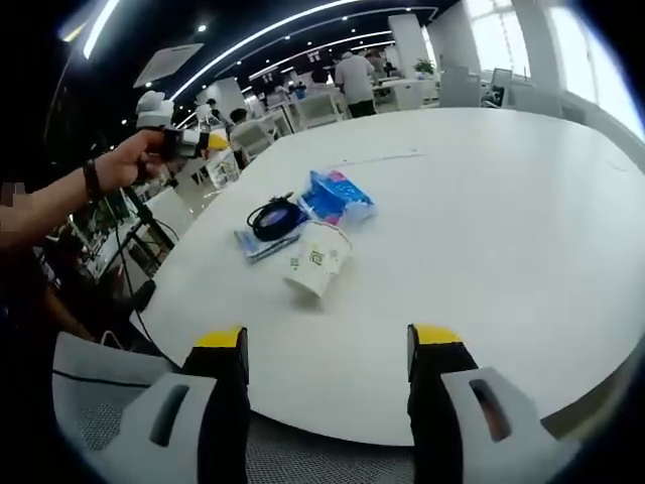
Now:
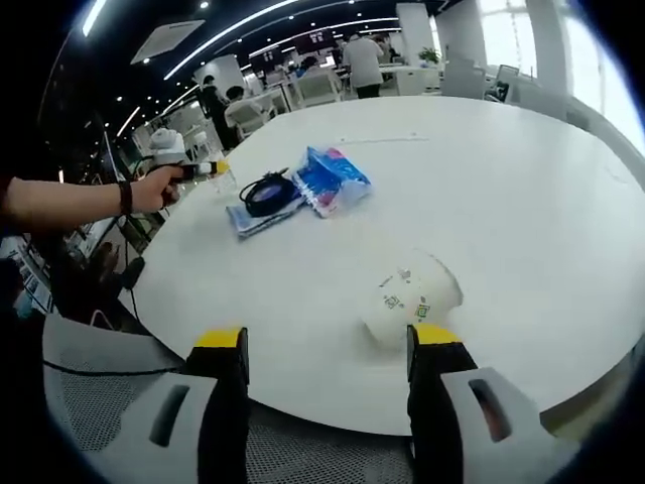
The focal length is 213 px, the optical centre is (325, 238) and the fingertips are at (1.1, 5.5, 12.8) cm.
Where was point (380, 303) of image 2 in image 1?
[384, 320]
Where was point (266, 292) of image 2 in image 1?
[275, 313]
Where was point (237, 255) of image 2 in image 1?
[247, 278]
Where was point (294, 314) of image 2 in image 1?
[302, 332]
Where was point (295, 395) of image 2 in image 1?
[301, 409]
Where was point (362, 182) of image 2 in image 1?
[365, 203]
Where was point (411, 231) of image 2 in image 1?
[415, 247]
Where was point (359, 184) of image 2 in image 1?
[362, 205]
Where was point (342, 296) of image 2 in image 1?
[349, 315]
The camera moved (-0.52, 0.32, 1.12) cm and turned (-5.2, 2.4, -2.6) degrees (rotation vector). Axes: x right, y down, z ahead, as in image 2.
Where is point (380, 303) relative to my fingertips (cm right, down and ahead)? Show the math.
In image 1: (384, 320)
Lens distortion: too large to triangulate
Estimated depth: about 17.3 cm
Right of the camera: about 4.7 cm
Down from the camera: about 5.6 cm
From the fingertips = (right, down, depth) - fingertips = (4.7, 5.6, 17.3) - (1.1, 5.5, 12.8) = (3.6, 0.1, 4.5) cm
Between the fingers? no
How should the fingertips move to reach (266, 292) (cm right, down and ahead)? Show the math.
In image 1: (275, 313)
Lens distortion: small
Without the rotation = (275, 313) rotated by (5.2, -2.4, 2.6) degrees = (264, 290)
Parallax in x = 264 - 266 = -2 px, too small to triangulate
Estimated depth: about 26.2 cm
Right of the camera: about -7.6 cm
Down from the camera: about 7.0 cm
From the fingertips = (right, down, depth) - fingertips = (-7.6, 7.0, 26.2) - (1.1, 5.5, 12.8) = (-8.7, 1.5, 13.4) cm
Between the fingers? no
